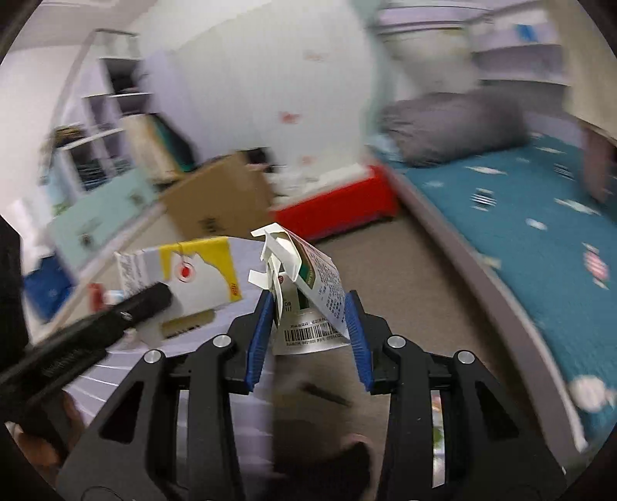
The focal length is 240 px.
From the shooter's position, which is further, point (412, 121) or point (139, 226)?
point (412, 121)

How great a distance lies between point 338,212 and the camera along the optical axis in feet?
5.016

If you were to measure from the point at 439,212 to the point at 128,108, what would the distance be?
2.069m

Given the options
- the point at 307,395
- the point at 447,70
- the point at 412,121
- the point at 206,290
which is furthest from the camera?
the point at 447,70

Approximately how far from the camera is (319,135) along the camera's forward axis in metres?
1.618

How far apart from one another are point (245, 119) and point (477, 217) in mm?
1579

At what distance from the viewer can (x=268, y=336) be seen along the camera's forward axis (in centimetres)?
9.6

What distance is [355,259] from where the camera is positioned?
1394 millimetres

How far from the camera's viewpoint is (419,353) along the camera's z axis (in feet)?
0.234

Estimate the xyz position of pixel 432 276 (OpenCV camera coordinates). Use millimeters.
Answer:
(600, 191, 1044)

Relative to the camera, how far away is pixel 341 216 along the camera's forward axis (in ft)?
5.066

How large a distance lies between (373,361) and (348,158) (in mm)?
1773

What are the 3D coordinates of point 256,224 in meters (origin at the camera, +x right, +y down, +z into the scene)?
(-0.275, -0.066, 1.194)

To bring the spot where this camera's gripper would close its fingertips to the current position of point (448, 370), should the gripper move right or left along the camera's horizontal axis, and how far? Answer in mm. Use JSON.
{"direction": "right", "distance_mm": 49}

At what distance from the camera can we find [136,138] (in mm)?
1049

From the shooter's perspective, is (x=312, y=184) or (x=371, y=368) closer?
(x=371, y=368)

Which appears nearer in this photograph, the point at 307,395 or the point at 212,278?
the point at 212,278

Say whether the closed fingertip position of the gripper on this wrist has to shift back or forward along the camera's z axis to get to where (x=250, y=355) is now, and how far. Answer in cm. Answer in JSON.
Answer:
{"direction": "back", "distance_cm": 5.4}

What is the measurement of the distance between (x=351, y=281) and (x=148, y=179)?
1.329 metres

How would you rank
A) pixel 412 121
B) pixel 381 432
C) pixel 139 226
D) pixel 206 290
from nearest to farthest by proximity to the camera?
1. pixel 206 290
2. pixel 381 432
3. pixel 139 226
4. pixel 412 121

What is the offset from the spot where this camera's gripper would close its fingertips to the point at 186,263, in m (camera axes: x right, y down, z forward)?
(-0.093, -0.017, 0.030)

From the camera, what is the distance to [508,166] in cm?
78.2

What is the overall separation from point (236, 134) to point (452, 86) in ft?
5.674

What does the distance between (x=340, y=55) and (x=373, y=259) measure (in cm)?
141.5

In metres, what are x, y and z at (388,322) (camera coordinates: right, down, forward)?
(0.342, 0.369, 0.948)

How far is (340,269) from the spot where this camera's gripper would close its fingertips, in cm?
126.0

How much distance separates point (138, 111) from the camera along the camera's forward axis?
1305 mm
